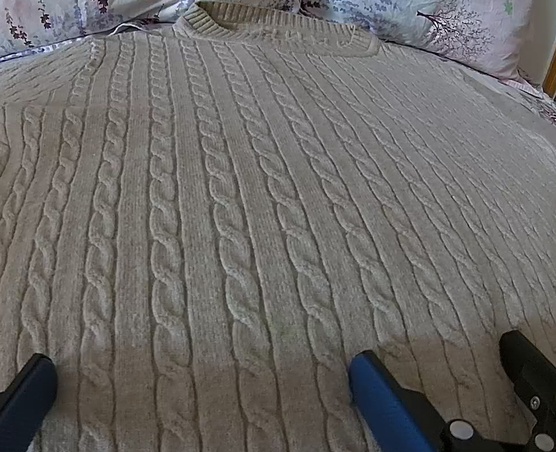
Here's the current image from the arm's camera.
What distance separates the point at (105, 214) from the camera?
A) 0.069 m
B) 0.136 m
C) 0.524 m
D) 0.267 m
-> B
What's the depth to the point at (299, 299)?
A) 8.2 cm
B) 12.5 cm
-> B
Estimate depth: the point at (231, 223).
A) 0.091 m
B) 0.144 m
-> B
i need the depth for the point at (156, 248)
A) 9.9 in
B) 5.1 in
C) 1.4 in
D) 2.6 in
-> B
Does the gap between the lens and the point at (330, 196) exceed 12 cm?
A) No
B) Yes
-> B
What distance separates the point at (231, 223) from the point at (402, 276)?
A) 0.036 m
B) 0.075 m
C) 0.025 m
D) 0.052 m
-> B
